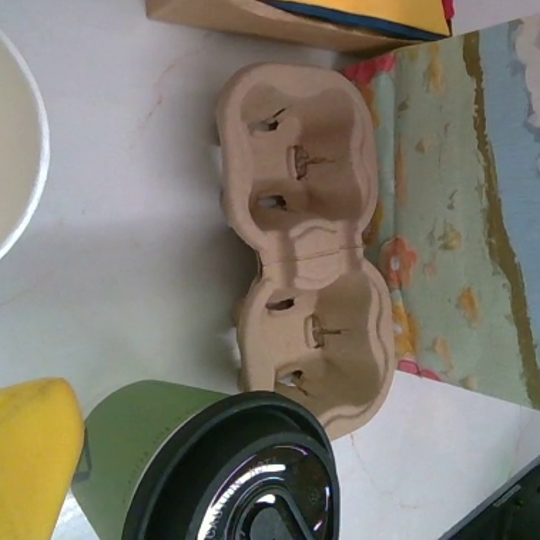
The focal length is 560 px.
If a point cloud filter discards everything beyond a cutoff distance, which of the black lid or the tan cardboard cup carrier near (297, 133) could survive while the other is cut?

the black lid

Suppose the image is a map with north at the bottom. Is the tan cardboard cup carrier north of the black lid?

no

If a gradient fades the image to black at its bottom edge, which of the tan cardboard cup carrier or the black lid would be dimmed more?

the black lid

